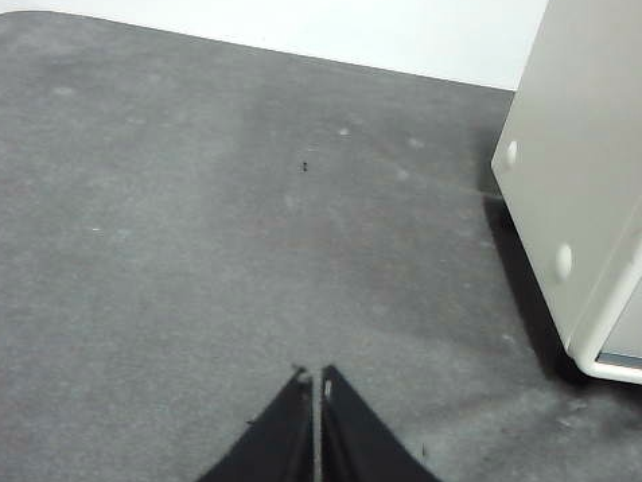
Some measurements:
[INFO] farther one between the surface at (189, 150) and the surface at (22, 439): the surface at (189, 150)
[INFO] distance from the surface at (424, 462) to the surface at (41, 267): 22 cm
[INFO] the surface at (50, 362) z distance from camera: 27 cm
